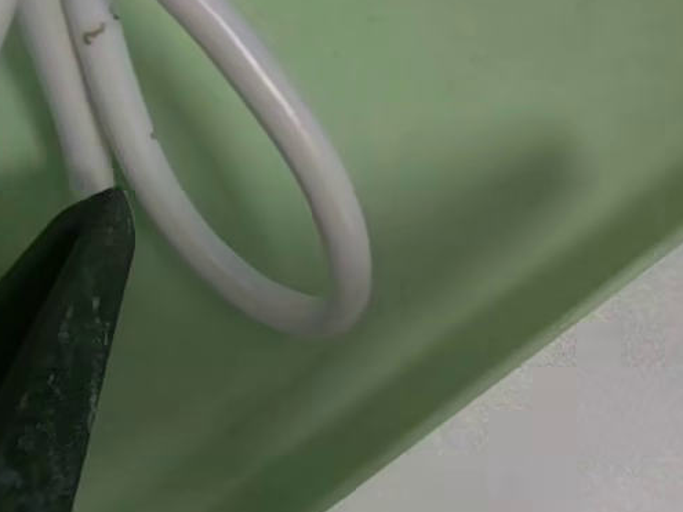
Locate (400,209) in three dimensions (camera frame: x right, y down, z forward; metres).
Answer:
(0.011, -0.008, 0.154)

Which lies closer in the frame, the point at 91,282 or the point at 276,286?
the point at 91,282

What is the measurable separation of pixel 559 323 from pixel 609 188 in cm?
2.7

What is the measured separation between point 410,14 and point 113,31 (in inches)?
2.00

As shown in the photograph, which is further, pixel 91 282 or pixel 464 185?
pixel 464 185

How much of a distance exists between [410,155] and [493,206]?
1.8cm

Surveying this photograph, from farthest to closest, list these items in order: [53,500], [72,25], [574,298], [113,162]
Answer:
[574,298]
[113,162]
[72,25]
[53,500]

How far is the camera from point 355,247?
0.125m

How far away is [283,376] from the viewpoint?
0.157 m

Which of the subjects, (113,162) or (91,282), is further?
(113,162)

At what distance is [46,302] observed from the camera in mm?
98

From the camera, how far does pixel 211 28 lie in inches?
4.13

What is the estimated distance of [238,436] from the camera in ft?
0.519

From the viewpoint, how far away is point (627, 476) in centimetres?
17.9

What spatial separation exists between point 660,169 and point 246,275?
79 mm

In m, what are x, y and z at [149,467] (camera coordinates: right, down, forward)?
(-0.033, 0.036, 0.156)

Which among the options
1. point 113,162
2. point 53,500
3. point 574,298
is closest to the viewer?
point 53,500

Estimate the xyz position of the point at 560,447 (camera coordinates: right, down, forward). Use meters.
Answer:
(0.044, 0.038, 0.174)

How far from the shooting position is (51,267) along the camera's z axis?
4.12 inches

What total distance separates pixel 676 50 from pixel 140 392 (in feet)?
0.369

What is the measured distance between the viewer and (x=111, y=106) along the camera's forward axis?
4.98 inches

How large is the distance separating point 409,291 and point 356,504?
0.140ft

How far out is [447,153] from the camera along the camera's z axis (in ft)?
0.504
